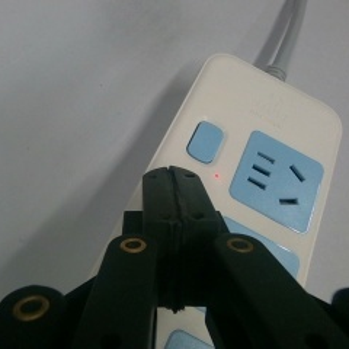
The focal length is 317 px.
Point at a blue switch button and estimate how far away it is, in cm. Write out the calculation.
Pixel: (205, 140)
Opposite edges: (192, 135), (219, 149)
Size in pixels = √((219 − 192)² + (149 − 135)²) = 30 px
True size ≈ 1.2 cm
Depth = focal length × true size / size in pixels = 317 × 1.2 / 30 = 12.7 cm
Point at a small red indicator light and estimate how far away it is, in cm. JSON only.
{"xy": [215, 175], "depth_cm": 12.4}
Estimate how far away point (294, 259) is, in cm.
11.6
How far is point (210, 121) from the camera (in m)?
0.132
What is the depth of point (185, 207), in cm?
8.4
